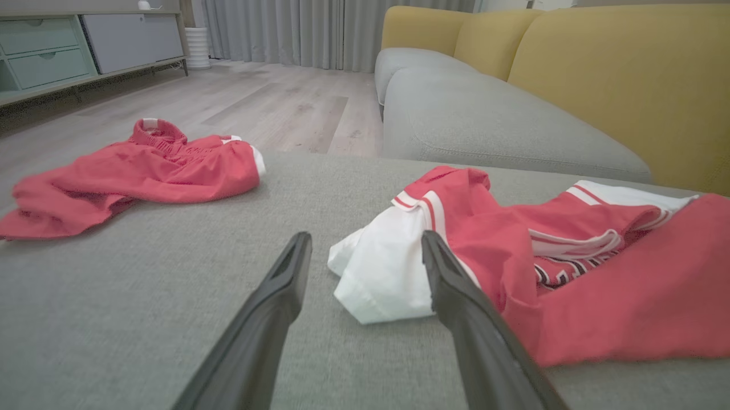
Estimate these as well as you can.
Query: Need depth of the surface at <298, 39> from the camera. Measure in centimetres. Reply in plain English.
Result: The distance between the lens and the surface at <298, 39> is 320.8 cm.
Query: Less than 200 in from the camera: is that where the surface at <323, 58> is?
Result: yes
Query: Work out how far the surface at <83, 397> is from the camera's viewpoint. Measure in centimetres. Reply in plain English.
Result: Along the camera's viewing axis, the surface at <83, 397> is 12.8 cm out.
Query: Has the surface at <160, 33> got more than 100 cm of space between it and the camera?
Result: yes
